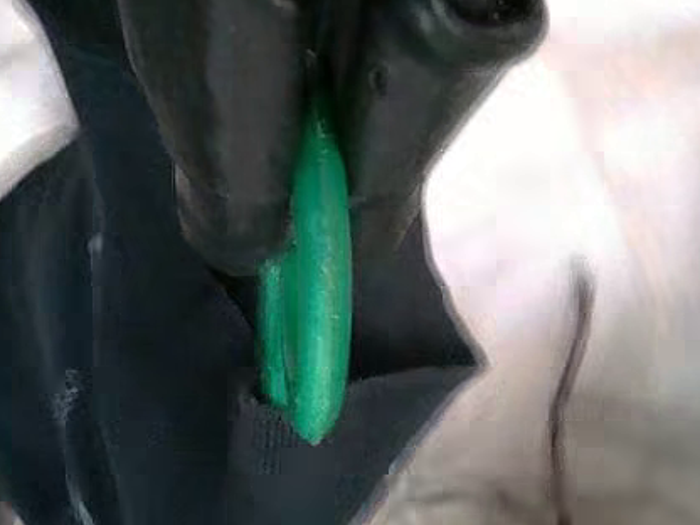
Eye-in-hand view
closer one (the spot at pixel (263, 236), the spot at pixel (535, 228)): spot at pixel (263, 236)
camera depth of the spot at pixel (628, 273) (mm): 1150
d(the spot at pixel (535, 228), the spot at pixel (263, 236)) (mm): 1019
